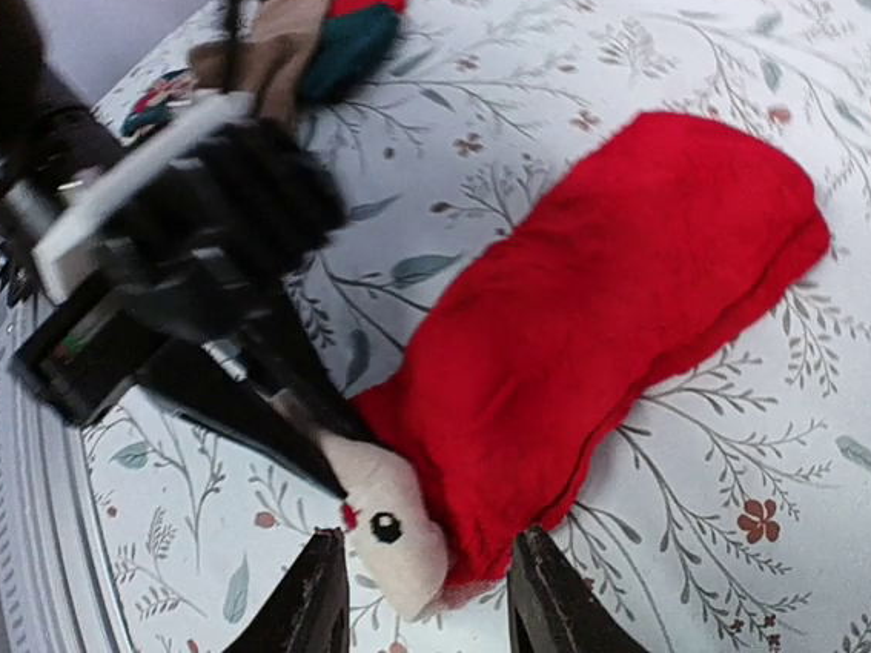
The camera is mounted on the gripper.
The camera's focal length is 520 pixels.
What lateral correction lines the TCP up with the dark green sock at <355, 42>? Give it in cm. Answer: left by 4.0 cm
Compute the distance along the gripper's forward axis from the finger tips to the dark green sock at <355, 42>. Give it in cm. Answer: 26.6 cm
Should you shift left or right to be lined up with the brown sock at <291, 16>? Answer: left
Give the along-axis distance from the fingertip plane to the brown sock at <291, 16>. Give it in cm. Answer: 35.2 cm
